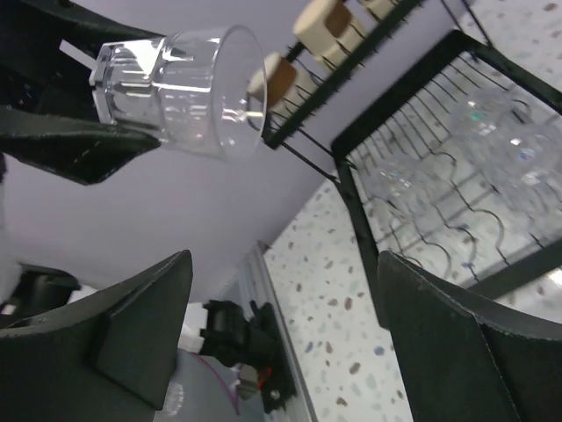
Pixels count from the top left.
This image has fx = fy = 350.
pixel (435,115) z distance from camera: 581 mm
pixel (90,211) z distance from camera: 710 mm
pixel (153,380) z distance from camera: 106 mm
pixel (72,104) z distance from camera: 253 mm
pixel (374,287) z distance from camera: 431 mm
pixel (463,294) z distance from camera: 94 mm
